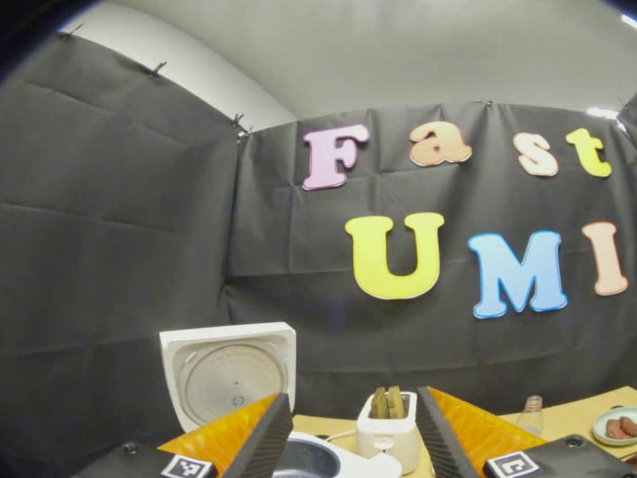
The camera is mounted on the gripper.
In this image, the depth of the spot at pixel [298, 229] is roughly 119 centimeters.
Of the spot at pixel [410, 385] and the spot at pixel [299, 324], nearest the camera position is the spot at pixel [410, 385].
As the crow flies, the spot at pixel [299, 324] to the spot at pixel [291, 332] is 54 centimeters.
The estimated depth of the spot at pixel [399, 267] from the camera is 97 centimeters.
